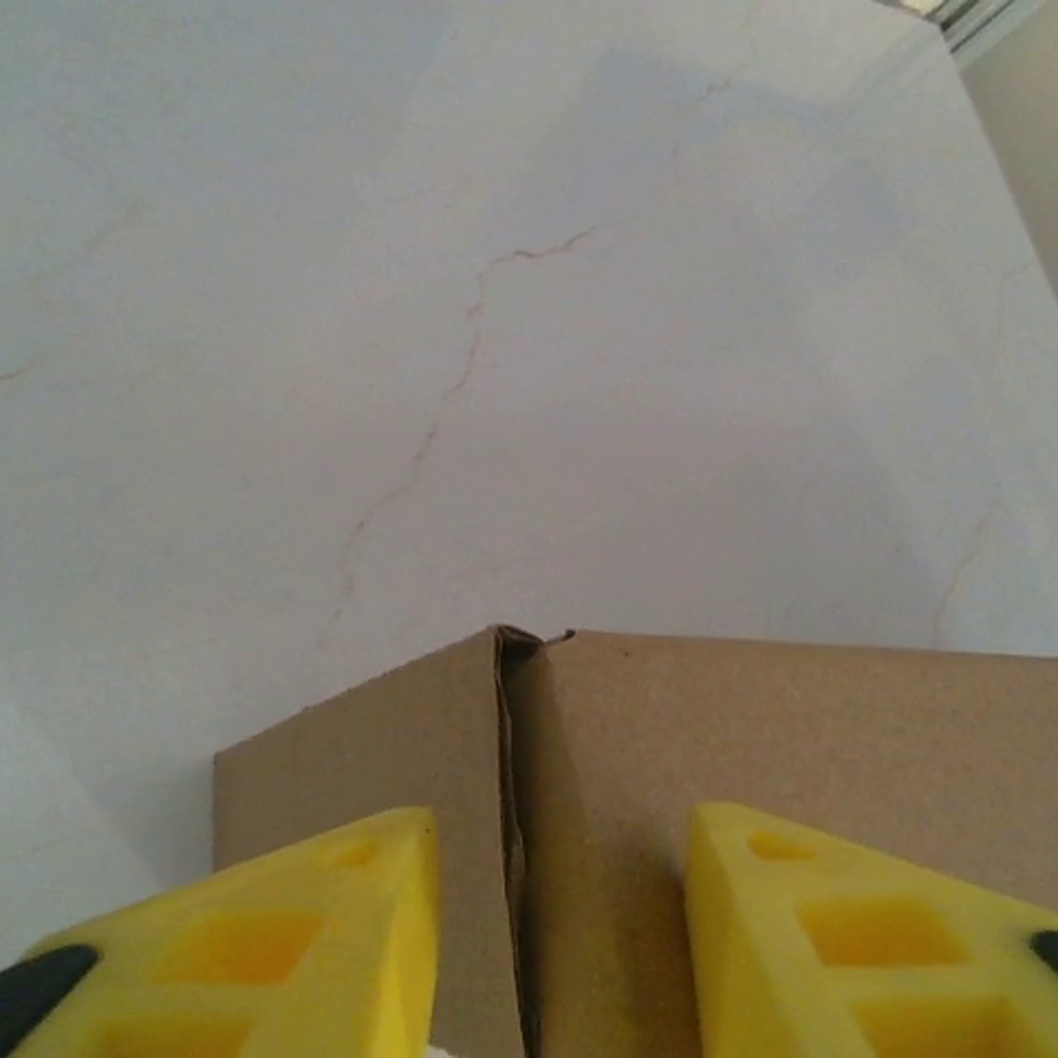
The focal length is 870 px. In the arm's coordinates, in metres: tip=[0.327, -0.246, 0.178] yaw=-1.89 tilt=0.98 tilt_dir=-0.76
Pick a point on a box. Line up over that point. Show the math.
Box: at (898, 739)
Spot straight below the gripper: (560, 850)
Error right in the image ~ 0.061 m
Error up in the image ~ 0.016 m
Image right, in the arm's axes = (cos(yaw), sin(yaw)) = (cos(-1.89), sin(-1.89)) = (-0.314, -0.949)
Image up, in the arm's axes = (-sin(yaw), cos(yaw)) = (0.949, -0.314)
Move = error right * image right + error up * image up = 0.061 * (-0.314, -0.949) + 0.016 * (0.949, -0.314) = (-0.004, -0.063) m
Goal = tip + move = (0.327, -0.246) + (-0.004, -0.063) = (0.323, -0.309) m
Length of the move = sqrt((-0.004)**2 + (-0.063)**2) = 0.063 m
Lined up to begin with (within 0.02 m)? 0.063 >= 0.02, so no
